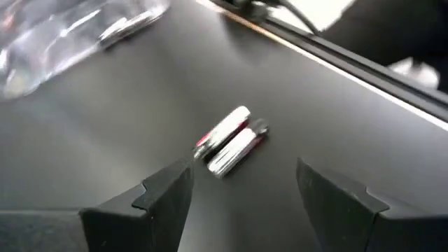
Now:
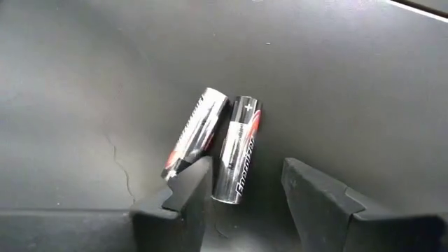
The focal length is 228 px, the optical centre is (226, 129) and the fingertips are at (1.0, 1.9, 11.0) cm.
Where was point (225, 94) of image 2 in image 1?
[250, 113]
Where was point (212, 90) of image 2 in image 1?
[243, 108]
